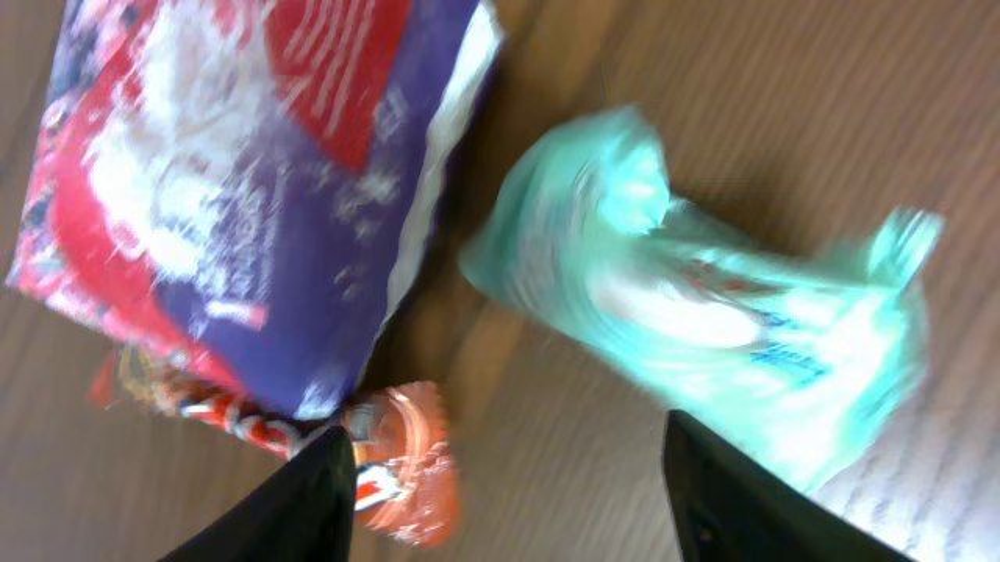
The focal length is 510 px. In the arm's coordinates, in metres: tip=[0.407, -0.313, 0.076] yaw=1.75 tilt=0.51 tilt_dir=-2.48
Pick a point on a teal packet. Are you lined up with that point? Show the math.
Teal packet: pixel (769, 341)
Where the gripper would land: (555, 383)
Error right in the picture ~ 0.059 m
Error up in the picture ~ 0.020 m
Picture right, in the arm's axes = (cos(yaw), sin(yaw)) = (cos(1.75), sin(1.75)) = (-0.178, 0.984)
Picture up, in the arm's axes = (-sin(yaw), cos(yaw)) = (-0.984, -0.178)
Move = error right * picture right + error up * picture up = 0.059 * (-0.178, 0.984) + 0.020 * (-0.984, -0.178) = (-0.030, 0.054) m
New position = tip + move = (0.407, -0.313) + (-0.030, 0.054) = (0.377, -0.259) m
Length of the move = sqrt((-0.030)**2 + 0.054**2) = 0.062 m
Lined up (within 0.02 m)? 0.062 >= 0.02, so no
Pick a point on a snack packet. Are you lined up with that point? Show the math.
Snack packet: pixel (255, 124)
Where the gripper would land: (555, 383)
Error right in the picture ~ -0.069 m
Error up in the picture ~ 0.075 m
Picture right, in the arm's axes = (cos(yaw), sin(yaw)) = (cos(1.75), sin(1.75)) = (-0.178, 0.984)
Picture up, in the arm's axes = (-sin(yaw), cos(yaw)) = (-0.984, -0.178)
Move = error right * picture right + error up * picture up = -0.069 * (-0.178, 0.984) + 0.075 * (-0.984, -0.178) = (-0.062, -0.081) m
New position = tip + move = (0.407, -0.313) + (-0.062, -0.081) = (0.345, -0.394) m
Length of the move = sqrt((-0.062)**2 + (-0.081)**2) = 0.102 m
Lined up (within 0.02 m)? 0.102 >= 0.02, so no
